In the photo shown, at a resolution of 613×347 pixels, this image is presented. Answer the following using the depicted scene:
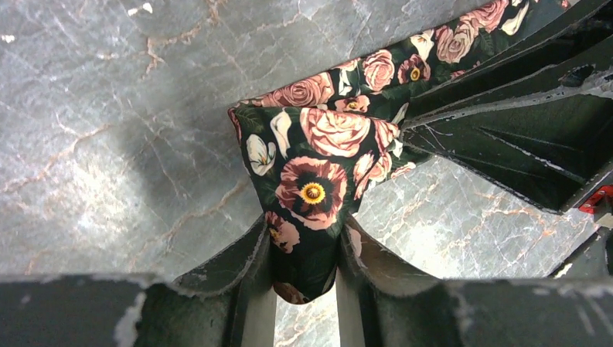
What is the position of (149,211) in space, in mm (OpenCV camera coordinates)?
(-68, 16, 145)

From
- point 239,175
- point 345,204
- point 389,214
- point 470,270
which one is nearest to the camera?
point 345,204

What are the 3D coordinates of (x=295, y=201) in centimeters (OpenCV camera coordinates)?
(-0.3, 0.8, 10.0)

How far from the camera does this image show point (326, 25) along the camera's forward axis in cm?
16.2

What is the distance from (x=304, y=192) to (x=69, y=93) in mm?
99

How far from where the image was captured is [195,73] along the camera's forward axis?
0.142 meters

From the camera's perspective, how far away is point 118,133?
135mm

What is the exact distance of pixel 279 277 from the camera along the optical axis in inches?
4.24

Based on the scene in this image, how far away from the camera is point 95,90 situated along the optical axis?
0.422 feet

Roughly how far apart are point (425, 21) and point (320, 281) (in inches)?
6.17

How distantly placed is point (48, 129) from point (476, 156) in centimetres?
18.1

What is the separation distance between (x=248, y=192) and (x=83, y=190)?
0.067m

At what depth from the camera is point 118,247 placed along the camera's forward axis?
0.466ft

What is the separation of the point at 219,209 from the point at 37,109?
7.9cm

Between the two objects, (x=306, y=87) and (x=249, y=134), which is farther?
(x=306, y=87)

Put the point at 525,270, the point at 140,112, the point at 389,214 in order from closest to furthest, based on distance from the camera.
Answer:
the point at 140,112 < the point at 389,214 < the point at 525,270

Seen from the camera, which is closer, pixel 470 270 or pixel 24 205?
pixel 24 205

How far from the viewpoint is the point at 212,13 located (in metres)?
0.141

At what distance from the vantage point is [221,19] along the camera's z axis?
0.468 feet

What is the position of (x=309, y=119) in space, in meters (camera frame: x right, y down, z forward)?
(0.001, -0.016, 0.099)

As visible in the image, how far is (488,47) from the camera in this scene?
200 mm

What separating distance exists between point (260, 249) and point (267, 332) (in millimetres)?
26

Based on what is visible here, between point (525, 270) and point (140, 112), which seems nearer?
point (140, 112)
